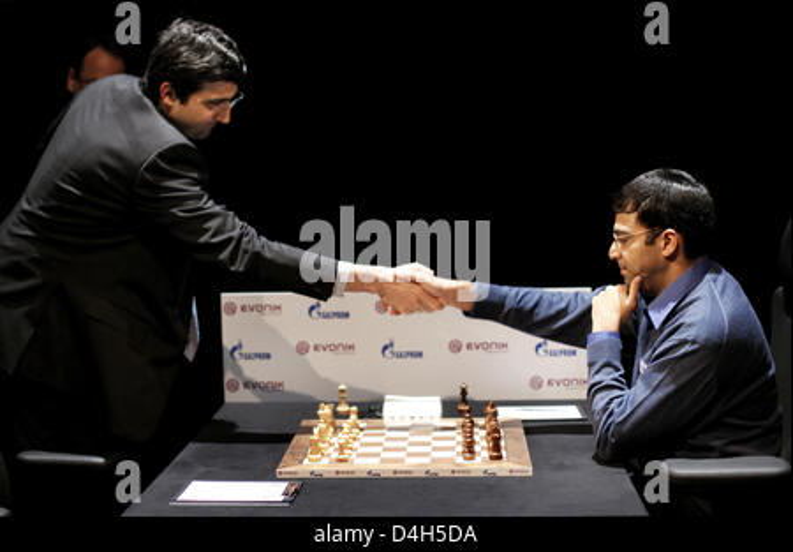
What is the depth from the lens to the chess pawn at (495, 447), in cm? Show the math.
Opposite edges: (493, 434), (496, 460)
Real span parallel to the image plane ≈ 7.8 cm
Apparent span = √((496 - 493)² + (460 - 434)²) = 26 px
Focal length ≈ 930 px
Depth = focal length × real span / apparent span = 930 × 7.8 / 26 = 279.0 cm
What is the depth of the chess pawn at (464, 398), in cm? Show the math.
Opposite edges: (460, 385), (465, 416)
Real span parallel to the image plane ≈ 11.4 cm
Apparent span = √((465 - 460)² + (416 - 385)²) = 31 px
Depth = focal length × real span / apparent span = 930 × 11.4 / 31 = 342.0 cm
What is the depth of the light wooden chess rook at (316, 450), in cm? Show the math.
Opposite edges: (317, 436), (313, 462)
Real span parallel to the image plane ≈ 7.8 cm
Apparent span = √((317 - 313)² + (462 - 436)²) = 26 px
Depth = focal length × real span / apparent span = 930 × 7.8 / 26 = 279.0 cm
